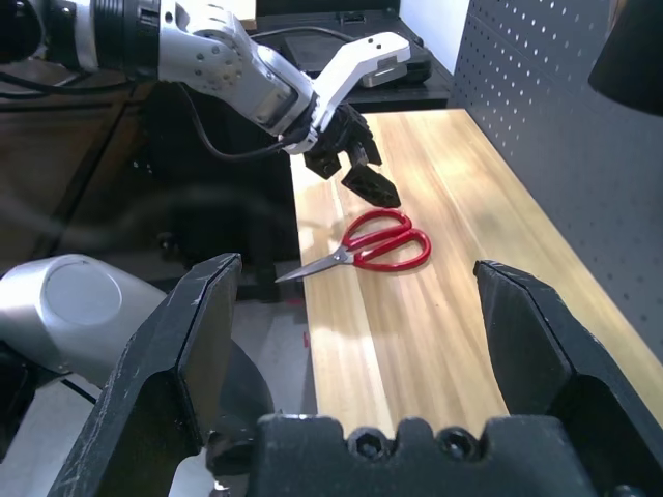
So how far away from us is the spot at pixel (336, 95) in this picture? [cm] approx. 34 centimetres
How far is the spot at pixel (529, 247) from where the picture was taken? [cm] approx. 44 centimetres
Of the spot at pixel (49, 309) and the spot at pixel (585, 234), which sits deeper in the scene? the spot at pixel (585, 234)
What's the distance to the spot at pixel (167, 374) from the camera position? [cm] approx. 8 centimetres
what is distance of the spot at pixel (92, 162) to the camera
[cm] approx. 150 centimetres
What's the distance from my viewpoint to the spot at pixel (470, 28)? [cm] approx. 62 centimetres
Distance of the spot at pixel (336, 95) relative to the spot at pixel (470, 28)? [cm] approx. 40 centimetres
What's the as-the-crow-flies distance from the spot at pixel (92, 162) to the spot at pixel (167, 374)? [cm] approx. 168 centimetres
